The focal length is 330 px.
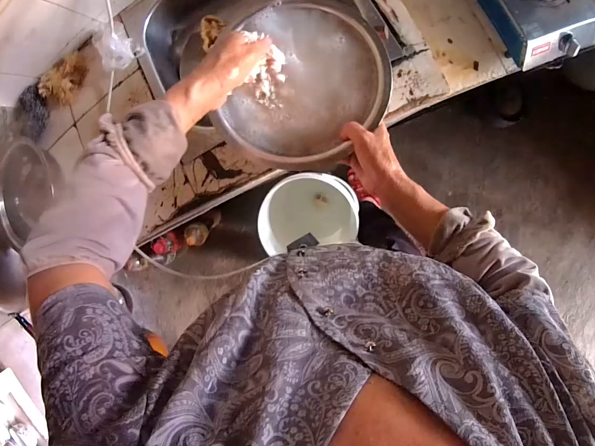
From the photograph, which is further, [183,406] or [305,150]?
[305,150]

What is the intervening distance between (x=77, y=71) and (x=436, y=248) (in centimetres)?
73.3

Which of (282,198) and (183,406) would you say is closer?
(183,406)

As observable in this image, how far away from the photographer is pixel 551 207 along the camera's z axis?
1166mm

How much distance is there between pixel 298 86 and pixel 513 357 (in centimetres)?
41.3

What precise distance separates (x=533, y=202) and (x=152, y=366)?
5.061 ft

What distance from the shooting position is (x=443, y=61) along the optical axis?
1.839 ft

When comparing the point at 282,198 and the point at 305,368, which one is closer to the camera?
the point at 305,368

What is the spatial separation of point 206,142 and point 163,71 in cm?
20.9

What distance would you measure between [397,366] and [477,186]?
126.0 cm

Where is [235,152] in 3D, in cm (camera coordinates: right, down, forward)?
(-10.1, -11.8, 52.9)

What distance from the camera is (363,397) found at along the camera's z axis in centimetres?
17.9

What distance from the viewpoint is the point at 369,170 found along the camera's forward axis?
40.6cm

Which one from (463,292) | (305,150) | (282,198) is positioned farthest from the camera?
(282,198)

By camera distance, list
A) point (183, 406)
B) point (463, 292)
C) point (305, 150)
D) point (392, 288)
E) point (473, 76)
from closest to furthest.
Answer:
point (183, 406), point (463, 292), point (392, 288), point (305, 150), point (473, 76)

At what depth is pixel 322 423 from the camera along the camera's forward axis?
16.3 centimetres

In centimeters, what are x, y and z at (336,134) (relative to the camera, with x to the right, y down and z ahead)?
(5.5, -12.4, 44.8)

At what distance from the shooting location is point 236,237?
1.40m

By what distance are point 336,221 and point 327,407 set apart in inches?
42.23

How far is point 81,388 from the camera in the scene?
0.15 m

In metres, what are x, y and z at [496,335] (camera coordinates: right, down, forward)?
(0.155, 0.084, 0.209)

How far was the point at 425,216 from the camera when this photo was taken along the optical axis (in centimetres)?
37.7

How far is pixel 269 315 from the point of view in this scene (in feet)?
0.83
